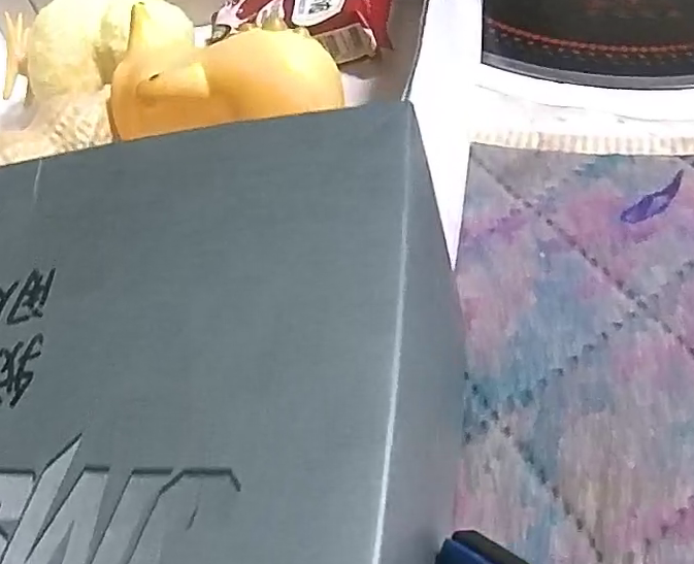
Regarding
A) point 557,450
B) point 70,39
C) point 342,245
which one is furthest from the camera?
point 70,39

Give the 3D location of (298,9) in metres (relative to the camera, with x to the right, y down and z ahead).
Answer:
(-0.017, -0.114, 0.307)

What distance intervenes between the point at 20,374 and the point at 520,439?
124mm

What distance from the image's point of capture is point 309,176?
148mm

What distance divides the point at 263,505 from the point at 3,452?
0.185 ft

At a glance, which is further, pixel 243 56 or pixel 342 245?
pixel 243 56

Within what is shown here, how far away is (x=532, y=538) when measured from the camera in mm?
174

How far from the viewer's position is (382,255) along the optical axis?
134mm

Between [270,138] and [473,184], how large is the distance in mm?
117

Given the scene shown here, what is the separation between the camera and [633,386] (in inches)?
7.64

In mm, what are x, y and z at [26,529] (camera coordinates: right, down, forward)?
(-56, 44, 122)

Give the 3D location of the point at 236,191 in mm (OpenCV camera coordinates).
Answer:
(-22, -18, 150)

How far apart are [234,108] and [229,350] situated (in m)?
0.14

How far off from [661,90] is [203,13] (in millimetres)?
224

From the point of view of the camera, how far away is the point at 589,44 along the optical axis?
11.71 inches

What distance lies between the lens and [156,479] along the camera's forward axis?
0.393 ft

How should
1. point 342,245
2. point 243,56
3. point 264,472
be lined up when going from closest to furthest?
point 264,472, point 342,245, point 243,56

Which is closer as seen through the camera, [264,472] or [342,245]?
[264,472]

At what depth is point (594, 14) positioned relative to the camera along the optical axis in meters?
0.31

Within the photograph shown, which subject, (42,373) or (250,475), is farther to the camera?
(42,373)

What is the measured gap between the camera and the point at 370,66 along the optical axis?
0.30 meters

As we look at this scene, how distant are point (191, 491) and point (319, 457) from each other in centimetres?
2.2

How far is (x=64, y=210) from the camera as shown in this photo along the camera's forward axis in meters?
0.16
